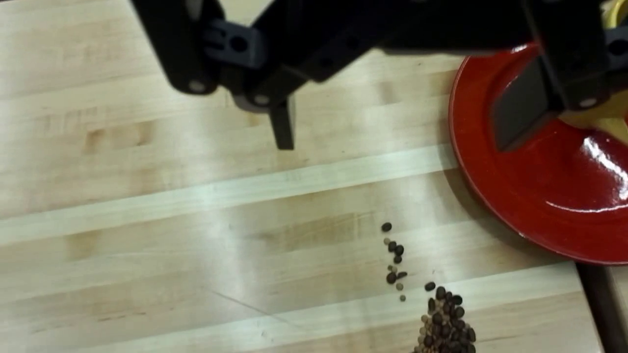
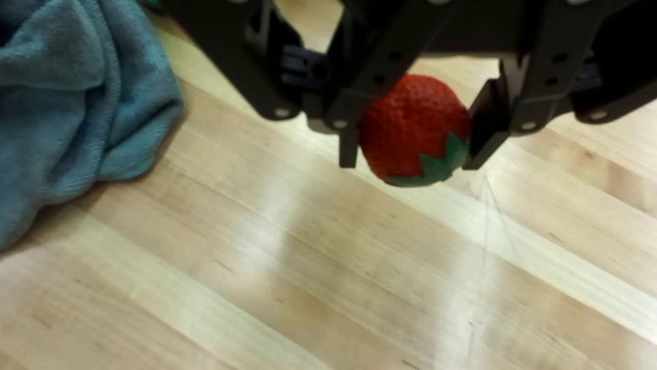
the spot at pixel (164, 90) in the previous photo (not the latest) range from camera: 31 cm
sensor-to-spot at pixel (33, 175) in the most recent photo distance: 20 cm
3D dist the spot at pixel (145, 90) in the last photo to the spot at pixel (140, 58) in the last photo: 2 cm
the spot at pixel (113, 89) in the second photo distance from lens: 22 cm
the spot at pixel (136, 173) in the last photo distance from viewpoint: 22 cm
